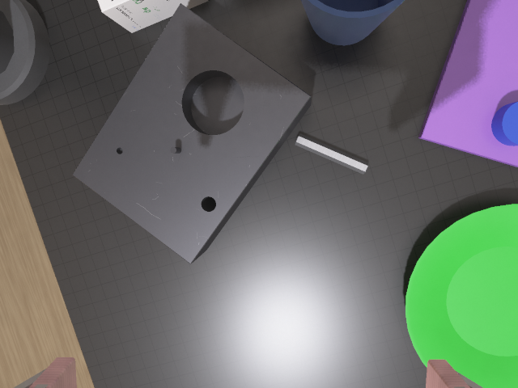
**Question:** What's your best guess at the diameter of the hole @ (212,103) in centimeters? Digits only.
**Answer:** 4.2

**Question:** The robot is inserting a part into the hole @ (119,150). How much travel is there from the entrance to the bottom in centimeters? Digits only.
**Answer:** 0.5

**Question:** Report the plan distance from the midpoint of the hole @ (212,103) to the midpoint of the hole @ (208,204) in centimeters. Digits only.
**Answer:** 6.7

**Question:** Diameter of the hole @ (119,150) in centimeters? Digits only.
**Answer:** 0.5

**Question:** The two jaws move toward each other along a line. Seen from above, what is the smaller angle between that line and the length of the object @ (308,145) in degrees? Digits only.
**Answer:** 23

